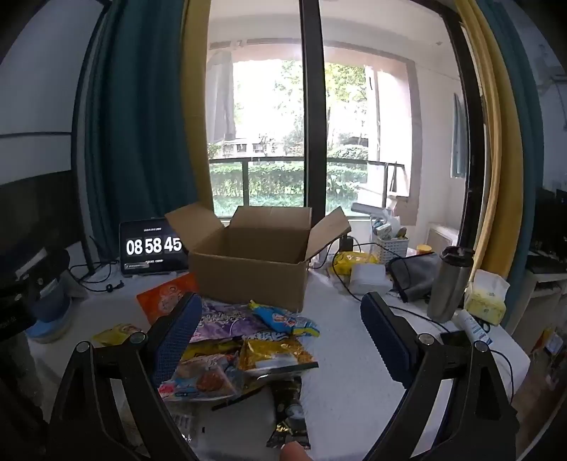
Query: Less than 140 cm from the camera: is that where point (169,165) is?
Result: Yep.
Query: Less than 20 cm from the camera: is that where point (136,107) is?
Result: Nope.
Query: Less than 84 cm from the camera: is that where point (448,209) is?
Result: Nope.
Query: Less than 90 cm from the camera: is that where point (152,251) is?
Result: Yep.
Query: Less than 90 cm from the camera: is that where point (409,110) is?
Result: Nope.
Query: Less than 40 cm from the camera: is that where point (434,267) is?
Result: Nope.
